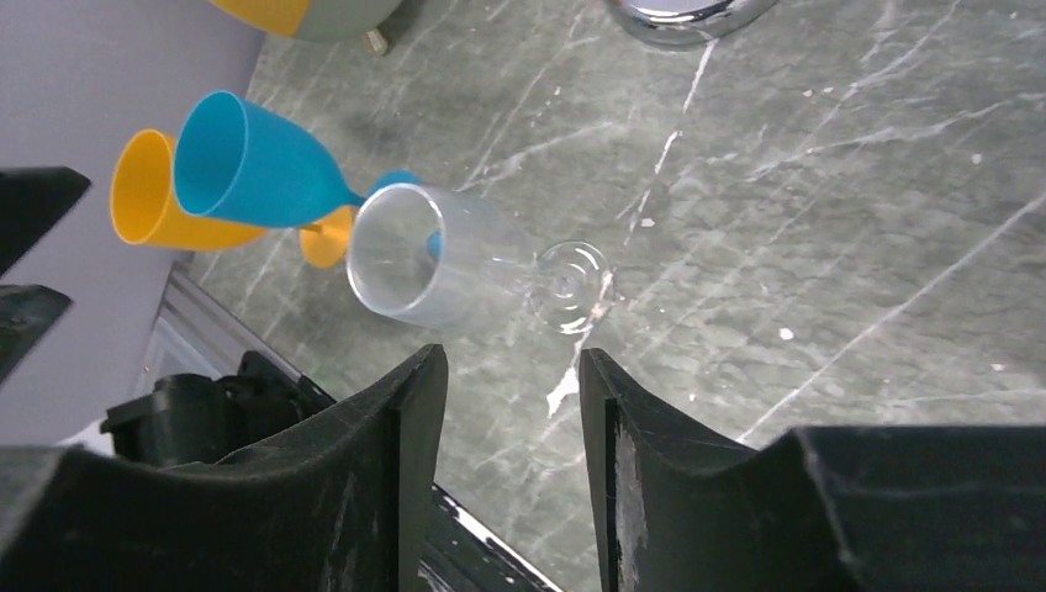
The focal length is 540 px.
**Question:** To pick up the blue cup near (255,172), how wide is it across? No need to be exact.
**Answer:** 73 millimetres

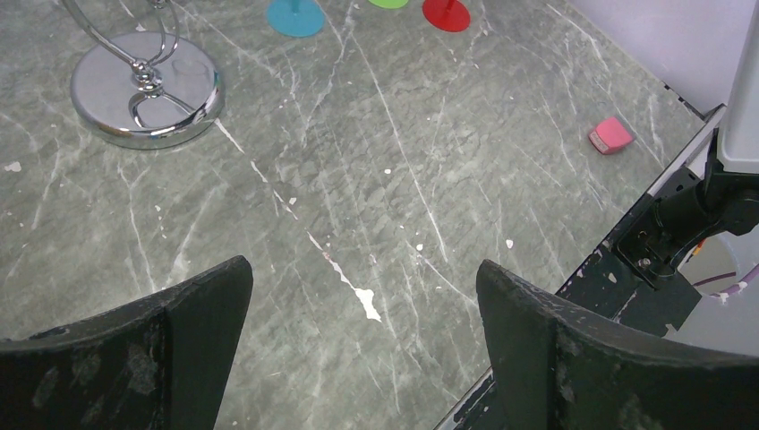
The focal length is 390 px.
**Question:** To pick up the small pink block near (609,138), how wide is it across? No need to be exact.
**Answer:** 48 millimetres

